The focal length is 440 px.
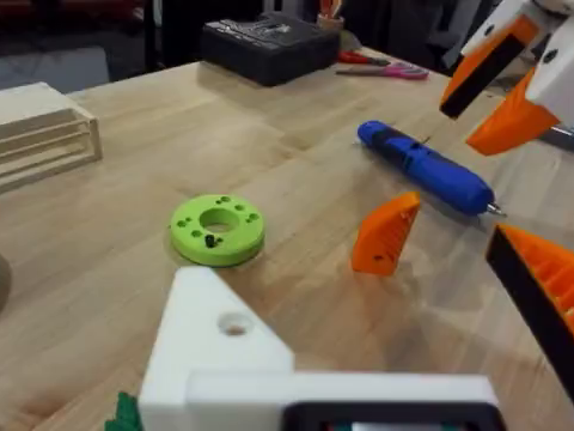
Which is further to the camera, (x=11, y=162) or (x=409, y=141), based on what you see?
(x=409, y=141)

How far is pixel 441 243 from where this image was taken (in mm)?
465

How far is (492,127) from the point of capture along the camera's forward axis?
0.29 metres

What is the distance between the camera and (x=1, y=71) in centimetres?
131.1

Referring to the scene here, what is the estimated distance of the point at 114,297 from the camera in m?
0.35

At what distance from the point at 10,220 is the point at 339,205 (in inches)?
12.89

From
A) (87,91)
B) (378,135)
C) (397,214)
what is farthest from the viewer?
(87,91)

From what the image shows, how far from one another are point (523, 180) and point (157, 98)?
537 mm

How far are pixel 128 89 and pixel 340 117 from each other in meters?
0.32

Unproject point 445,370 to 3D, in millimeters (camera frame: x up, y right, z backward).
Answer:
(-121, 124, -338)

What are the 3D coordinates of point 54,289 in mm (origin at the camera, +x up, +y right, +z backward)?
(-59, -185, -348)

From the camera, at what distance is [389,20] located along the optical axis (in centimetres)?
158.6

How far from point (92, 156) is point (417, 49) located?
1.40m

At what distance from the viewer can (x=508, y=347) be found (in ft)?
1.20

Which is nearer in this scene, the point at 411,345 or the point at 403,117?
the point at 411,345

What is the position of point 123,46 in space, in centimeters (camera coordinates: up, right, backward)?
(121.4, -117.1, -315.3)

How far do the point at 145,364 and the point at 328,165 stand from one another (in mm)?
342

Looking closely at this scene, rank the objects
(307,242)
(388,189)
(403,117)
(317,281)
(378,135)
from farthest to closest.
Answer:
(403,117) → (378,135) → (388,189) → (307,242) → (317,281)

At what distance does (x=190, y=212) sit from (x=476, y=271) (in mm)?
290

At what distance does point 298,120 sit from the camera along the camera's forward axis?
656 millimetres

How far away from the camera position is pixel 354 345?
0.34 meters

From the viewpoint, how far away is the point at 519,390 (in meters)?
0.33

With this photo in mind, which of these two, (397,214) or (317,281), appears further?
(317,281)
